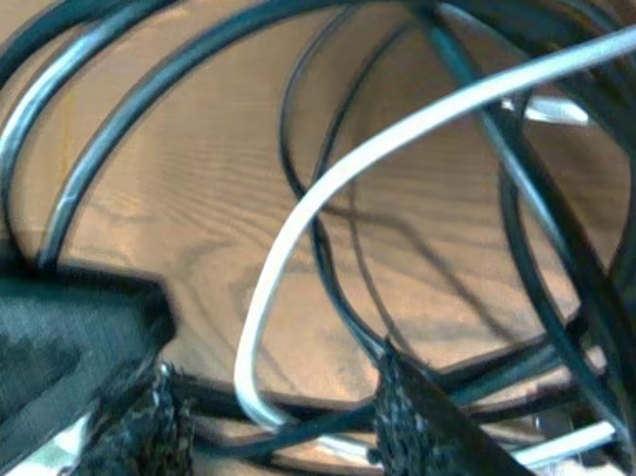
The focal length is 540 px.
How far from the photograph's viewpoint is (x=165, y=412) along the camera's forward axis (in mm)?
86

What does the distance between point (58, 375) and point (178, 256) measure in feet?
1.098

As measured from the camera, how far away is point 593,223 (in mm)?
176

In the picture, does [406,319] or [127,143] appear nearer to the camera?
[406,319]

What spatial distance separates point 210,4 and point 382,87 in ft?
0.723

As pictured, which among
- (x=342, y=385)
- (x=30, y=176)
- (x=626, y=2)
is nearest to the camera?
(x=626, y=2)

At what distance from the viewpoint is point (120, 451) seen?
69 mm

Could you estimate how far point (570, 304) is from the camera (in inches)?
7.13

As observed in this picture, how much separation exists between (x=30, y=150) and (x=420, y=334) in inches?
29.78

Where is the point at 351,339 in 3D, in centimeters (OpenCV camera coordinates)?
(1.5, 4.8, 26.3)

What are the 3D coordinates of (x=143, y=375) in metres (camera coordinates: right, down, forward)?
(-0.036, 0.029, 0.109)

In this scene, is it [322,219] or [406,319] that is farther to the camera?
[322,219]

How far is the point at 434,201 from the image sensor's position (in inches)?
8.89

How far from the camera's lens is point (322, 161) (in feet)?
0.938

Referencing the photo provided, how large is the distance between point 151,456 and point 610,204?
6.01 inches

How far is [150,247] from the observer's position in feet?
1.590

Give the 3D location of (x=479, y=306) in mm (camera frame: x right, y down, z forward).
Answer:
(59, 25, 208)

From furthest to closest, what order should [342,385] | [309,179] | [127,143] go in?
1. [127,143]
2. [309,179]
3. [342,385]

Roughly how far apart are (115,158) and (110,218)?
6.8 centimetres

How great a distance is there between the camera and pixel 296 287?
0.301 metres

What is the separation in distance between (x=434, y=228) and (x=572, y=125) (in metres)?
0.065

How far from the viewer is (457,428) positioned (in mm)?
71

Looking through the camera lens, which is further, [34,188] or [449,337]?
[34,188]
